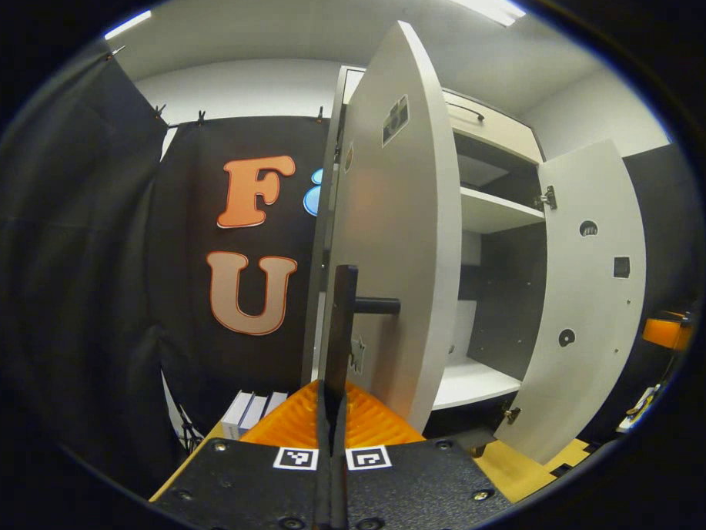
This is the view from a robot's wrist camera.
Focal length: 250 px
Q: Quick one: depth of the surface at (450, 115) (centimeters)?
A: Looks like 40.0cm.
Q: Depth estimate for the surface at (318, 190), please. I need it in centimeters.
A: Maybe 83.1cm.
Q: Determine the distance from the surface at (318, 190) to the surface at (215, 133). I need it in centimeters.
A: My estimate is 57.1cm.
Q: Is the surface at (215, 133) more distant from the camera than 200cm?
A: No.
